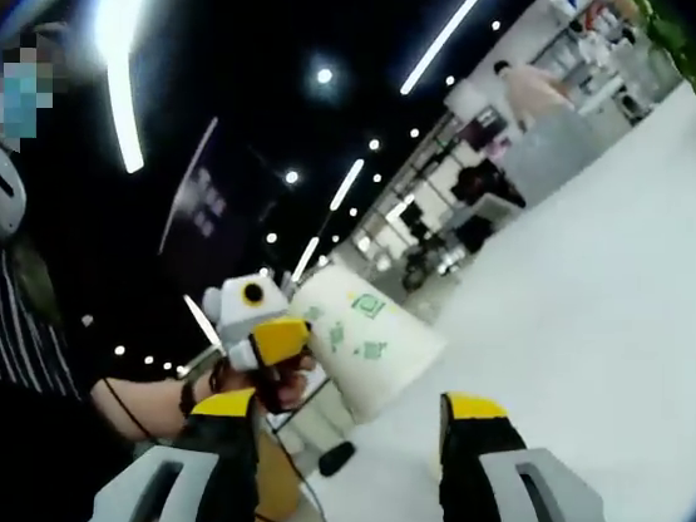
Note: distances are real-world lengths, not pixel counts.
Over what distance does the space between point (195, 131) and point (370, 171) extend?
374.0cm

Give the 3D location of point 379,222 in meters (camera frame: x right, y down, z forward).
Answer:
(0.700, -0.859, 5.901)

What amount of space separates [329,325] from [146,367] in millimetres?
6038

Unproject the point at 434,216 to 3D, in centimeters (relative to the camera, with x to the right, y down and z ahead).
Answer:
(187.5, -98.4, 553.8)

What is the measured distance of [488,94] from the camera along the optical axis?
364.1 centimetres

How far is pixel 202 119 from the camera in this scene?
6.434 ft

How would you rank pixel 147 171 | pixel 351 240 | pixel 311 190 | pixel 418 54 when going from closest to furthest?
pixel 147 171
pixel 418 54
pixel 311 190
pixel 351 240

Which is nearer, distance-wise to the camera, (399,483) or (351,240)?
(399,483)

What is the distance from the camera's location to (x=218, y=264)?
28.87 inches

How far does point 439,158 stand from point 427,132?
637 mm

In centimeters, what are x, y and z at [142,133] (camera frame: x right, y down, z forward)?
(-172.1, -111.5, 155.4)

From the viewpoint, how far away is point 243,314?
24.1 centimetres

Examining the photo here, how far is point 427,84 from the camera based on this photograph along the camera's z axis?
12.208ft

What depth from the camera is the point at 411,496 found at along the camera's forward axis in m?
0.236

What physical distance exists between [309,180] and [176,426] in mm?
4210

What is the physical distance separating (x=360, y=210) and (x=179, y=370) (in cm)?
570.2

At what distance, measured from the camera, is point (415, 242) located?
551.8 cm

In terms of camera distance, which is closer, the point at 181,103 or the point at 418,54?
the point at 181,103

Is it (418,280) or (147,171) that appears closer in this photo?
(147,171)

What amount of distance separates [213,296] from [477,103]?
17.499 feet

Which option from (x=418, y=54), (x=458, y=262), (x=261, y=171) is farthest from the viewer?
(x=458, y=262)

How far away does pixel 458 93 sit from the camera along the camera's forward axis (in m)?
4.064

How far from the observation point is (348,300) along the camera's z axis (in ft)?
0.471
